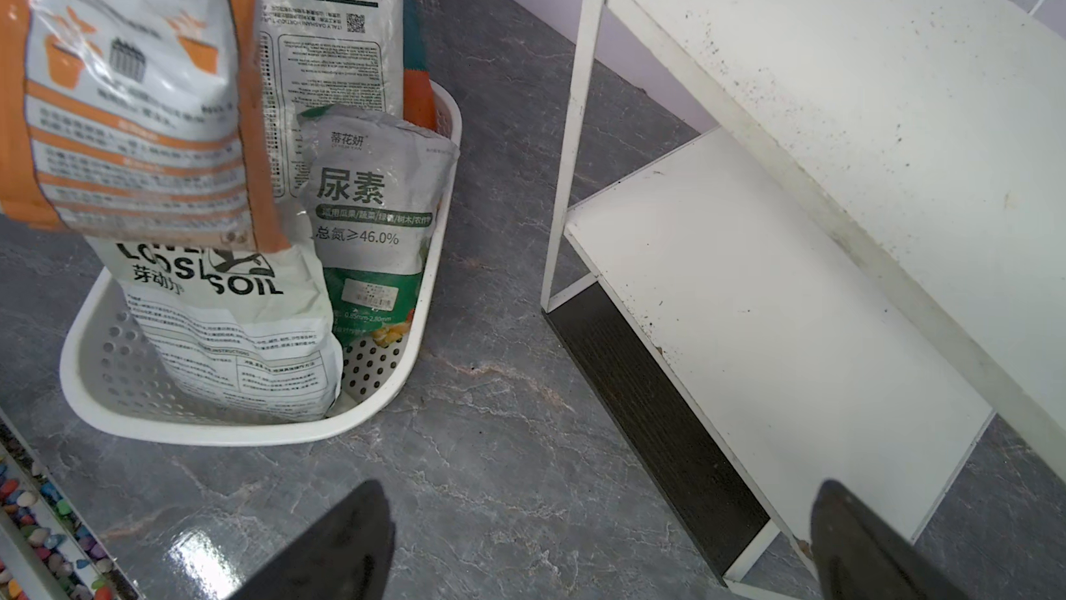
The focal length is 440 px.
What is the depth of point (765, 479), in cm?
26.4
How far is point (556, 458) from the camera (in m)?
0.411
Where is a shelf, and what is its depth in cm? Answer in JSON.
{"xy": [915, 116], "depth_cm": 16.8}
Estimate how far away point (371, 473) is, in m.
0.380
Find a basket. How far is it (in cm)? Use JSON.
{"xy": [239, 428], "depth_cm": 29.9}
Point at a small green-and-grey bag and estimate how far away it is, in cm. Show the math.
Position in the image: (374, 203)
Edge pixels: (378, 111), (378, 344)
Size in pixels = 344 − 111 = 233 px
Real size ≈ 19.3 cm
Distance = focal length × real size ÷ size in pixels = 440 × 19.3 ÷ 233 = 36.4 cm
